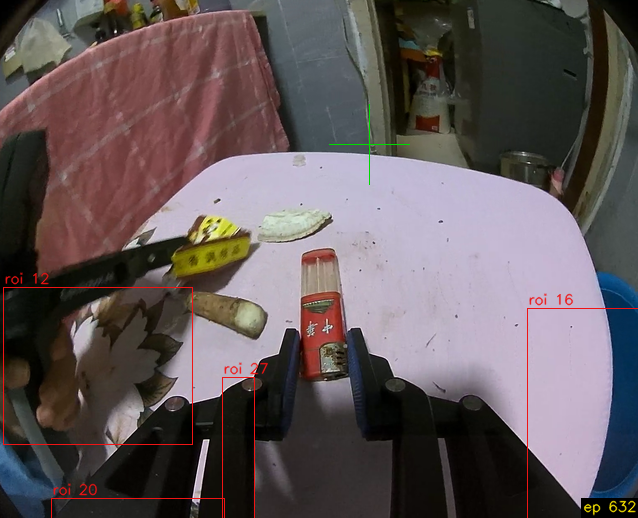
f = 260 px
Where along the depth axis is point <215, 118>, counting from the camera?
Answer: 36.7 cm.
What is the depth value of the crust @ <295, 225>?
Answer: Estimated at 19.3 cm.
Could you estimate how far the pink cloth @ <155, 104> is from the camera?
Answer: The camera is 25.9 cm from the pink cloth @ <155, 104>.
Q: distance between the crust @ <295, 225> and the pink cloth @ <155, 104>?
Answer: Estimated: 29.8 cm.
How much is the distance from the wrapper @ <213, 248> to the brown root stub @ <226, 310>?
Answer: Estimated: 4.3 cm.
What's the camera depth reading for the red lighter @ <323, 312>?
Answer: Depth: 13.1 cm.
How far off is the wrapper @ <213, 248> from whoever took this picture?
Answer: Depth: 15.5 cm.
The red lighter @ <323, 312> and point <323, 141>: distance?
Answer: The distance is about 66.1 cm.
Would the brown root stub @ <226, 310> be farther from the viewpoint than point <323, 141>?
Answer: no
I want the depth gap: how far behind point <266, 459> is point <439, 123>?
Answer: by 113.7 cm
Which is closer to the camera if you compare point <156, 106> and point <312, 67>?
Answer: Closer: point <156, 106>
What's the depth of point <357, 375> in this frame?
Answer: Roughly 8.4 cm.
